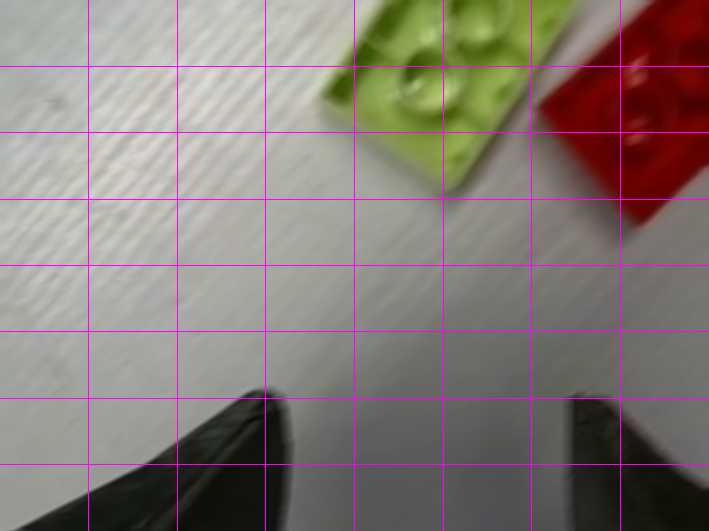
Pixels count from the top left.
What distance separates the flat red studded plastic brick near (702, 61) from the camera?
Approx. 19.3 cm.
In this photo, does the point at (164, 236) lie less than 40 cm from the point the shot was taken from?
Yes.
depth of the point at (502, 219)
Approx. 21.3 cm.
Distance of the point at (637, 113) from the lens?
Approx. 19.3 cm.
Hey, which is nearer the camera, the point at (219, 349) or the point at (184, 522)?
The point at (184, 522).
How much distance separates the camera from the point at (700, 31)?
Approx. 19.1 cm.
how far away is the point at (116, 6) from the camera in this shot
Approx. 20.9 cm.
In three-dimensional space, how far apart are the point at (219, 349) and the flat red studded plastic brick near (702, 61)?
Approx. 11.6 cm.
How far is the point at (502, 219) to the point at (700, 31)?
Approx. 5.6 cm.
